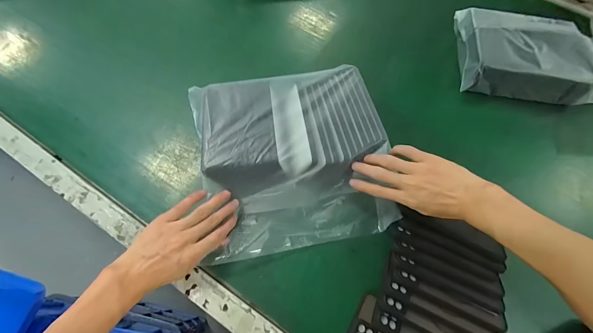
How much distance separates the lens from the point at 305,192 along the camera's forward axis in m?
0.463

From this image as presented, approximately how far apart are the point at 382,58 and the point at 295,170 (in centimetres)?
41.5

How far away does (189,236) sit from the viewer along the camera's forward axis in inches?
15.37

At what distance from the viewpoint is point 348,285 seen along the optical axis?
0.452 meters

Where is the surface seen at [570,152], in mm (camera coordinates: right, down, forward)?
(557, -28, 561)

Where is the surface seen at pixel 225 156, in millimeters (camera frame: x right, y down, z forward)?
(-113, -16, 436)

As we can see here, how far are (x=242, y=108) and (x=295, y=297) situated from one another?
1.044 feet

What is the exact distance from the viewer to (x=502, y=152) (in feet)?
2.113

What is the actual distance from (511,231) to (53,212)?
6.827 ft

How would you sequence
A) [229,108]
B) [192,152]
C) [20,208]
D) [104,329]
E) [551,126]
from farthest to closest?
[20,208] → [551,126] → [192,152] → [229,108] → [104,329]

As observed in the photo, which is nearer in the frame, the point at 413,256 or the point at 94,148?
the point at 413,256

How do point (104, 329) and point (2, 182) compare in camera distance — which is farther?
point (2, 182)

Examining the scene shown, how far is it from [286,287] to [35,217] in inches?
70.88

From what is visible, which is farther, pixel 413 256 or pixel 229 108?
pixel 229 108

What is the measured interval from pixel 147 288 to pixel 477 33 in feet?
2.433

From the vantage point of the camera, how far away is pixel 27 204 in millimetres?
1465

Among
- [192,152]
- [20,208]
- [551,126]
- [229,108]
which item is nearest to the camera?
[229,108]

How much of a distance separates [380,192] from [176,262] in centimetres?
31.0

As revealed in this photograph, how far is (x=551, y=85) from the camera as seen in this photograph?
21.17 inches

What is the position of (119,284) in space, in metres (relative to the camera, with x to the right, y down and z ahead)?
(-0.231, 0.153, 0.359)

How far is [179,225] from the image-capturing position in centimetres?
39.0

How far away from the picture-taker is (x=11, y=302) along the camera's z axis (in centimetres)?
33.6

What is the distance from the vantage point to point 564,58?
531 millimetres
